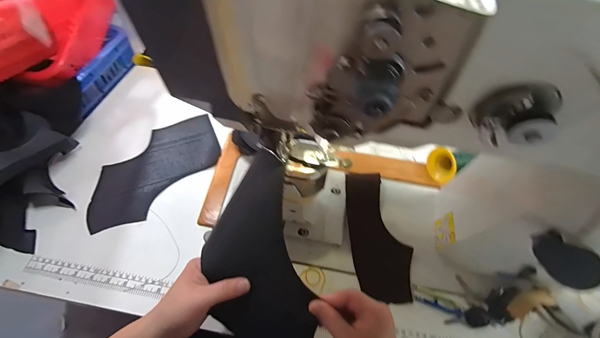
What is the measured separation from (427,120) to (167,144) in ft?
1.711

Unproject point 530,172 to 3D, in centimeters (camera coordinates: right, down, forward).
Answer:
(24.2, 0.4, 29.5)

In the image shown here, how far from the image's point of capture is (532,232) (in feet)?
1.003

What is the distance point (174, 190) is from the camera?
0.512 metres

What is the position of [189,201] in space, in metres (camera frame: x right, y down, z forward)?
(-0.209, 0.060, 0.527)

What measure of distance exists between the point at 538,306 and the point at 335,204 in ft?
1.089

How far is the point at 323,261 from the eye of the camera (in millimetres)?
451

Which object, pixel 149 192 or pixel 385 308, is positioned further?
pixel 149 192

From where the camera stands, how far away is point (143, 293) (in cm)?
40.6

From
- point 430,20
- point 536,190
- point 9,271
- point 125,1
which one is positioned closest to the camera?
point 430,20

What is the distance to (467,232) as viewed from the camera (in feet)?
1.282

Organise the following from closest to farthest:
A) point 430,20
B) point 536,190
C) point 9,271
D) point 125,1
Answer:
point 430,20
point 125,1
point 536,190
point 9,271

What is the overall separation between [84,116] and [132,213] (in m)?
0.288

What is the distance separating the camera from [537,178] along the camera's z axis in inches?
11.20

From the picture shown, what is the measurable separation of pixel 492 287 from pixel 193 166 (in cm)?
55.0

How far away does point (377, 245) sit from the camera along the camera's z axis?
0.463 metres

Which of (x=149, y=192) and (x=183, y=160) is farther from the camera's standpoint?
(x=183, y=160)

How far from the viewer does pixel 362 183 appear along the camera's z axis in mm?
485

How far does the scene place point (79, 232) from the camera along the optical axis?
44.5 cm

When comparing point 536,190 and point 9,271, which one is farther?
point 9,271

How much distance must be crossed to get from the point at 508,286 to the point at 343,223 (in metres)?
0.270

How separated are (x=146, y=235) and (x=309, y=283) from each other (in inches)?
10.95

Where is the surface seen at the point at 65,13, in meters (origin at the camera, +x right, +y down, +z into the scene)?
(-0.430, -0.284, 0.513)
